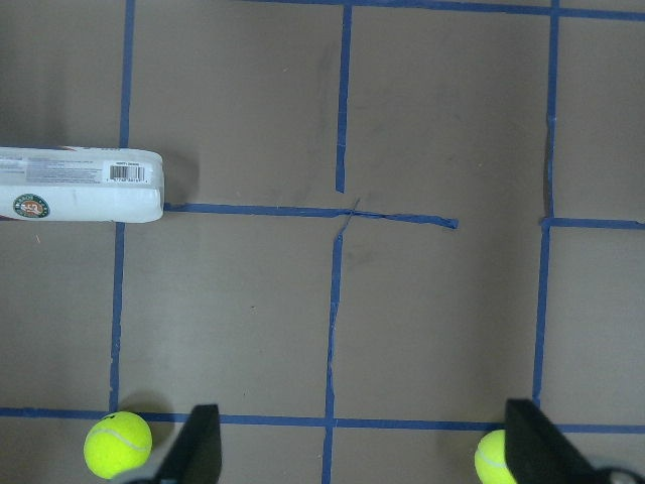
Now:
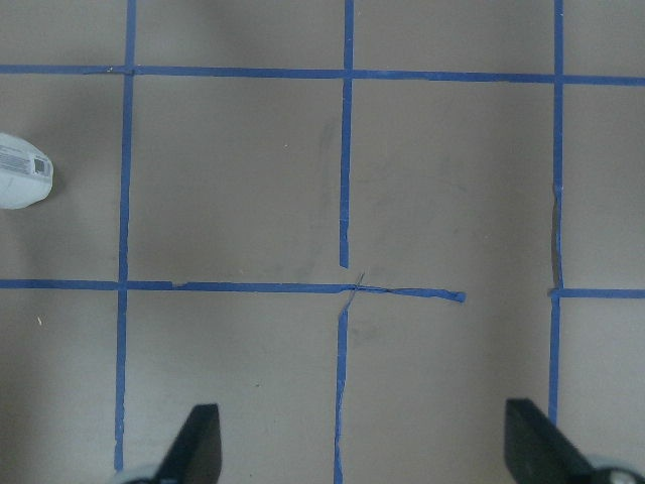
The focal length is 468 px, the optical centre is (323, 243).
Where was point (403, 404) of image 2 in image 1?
[395, 328]
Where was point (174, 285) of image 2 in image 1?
[172, 206]
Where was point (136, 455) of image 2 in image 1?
[132, 373]
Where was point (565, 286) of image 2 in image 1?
[556, 215]
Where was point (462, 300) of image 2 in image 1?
[454, 227]
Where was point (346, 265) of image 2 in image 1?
[342, 190]
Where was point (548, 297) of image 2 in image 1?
[539, 226]
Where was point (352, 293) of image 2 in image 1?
[347, 218]
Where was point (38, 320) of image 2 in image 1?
[37, 238]
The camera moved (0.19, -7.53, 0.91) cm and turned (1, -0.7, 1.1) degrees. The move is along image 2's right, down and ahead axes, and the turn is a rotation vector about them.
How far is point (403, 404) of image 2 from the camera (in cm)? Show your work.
In image 1: (395, 328)
Lens distortion: small
With the camera's turn undone = (395, 328) rotated by (-1, 0.7, -1.1) degrees = (403, 335)
Shift in y = 335 − 404 = -69 px
Pixels from centre = 335 − 243 = 92 px
Depth = (focal length × move down − pixels from centre × move ahead) ÷ shift = (468 × (-7.53) − 92 × 0.91) ÷ (-69) = (-3524.04 − 83.72) ÷ (-69) = -3607.76 ÷ (-69) = 52.3 cm
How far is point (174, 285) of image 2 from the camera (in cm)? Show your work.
In image 1: (172, 206)
Lens distortion: small
With the camera's turn undone = (172, 206) rotated by (-1, 0.7, -1.1) degrees = (178, 217)
Shift in y = 217 − 285 = -68 px
Pixels from centre = 217 − 243 = -26 px
Depth = (focal length × move down − pixels from centre × move ahead) ÷ shift = (468 × (-7.53) − (-26) × 0.91) ÷ (-68) = (-3524.04 − (-23.66)) ÷ (-68) = -3500.38 ÷ (-68) = 51.5 cm
